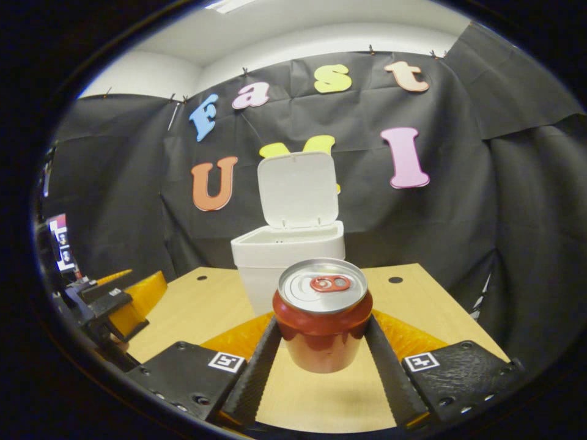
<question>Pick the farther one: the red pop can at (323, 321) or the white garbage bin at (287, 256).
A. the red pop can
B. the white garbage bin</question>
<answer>B. the white garbage bin</answer>
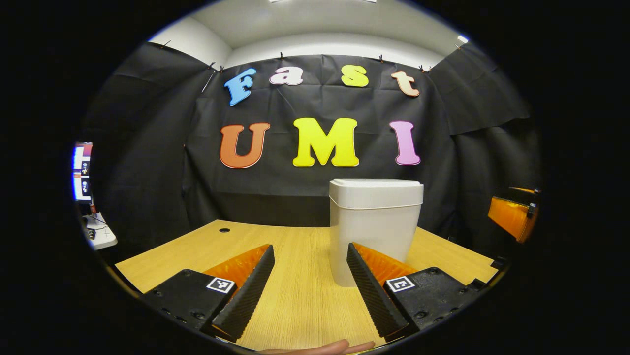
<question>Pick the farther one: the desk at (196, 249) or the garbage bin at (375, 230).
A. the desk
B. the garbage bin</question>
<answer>A. the desk</answer>
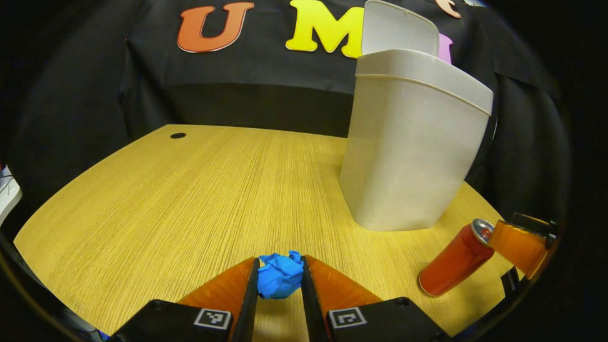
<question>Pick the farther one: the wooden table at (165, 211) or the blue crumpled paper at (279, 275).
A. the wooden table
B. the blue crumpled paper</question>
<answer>A. the wooden table</answer>
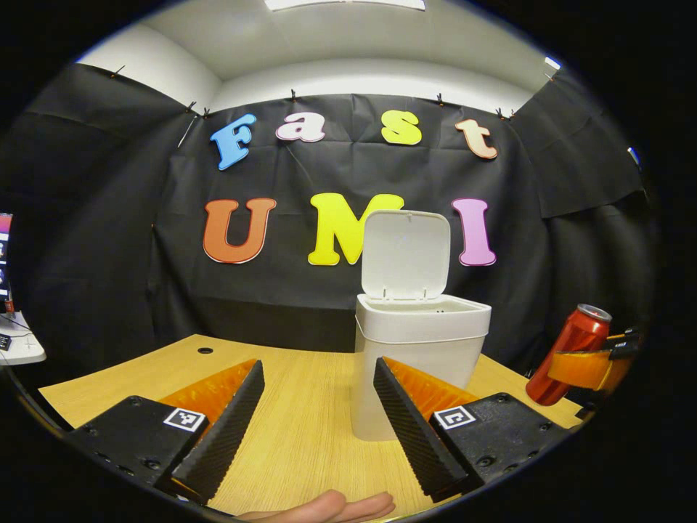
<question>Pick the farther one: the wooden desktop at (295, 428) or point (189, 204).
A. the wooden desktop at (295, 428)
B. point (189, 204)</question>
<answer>B. point (189, 204)</answer>
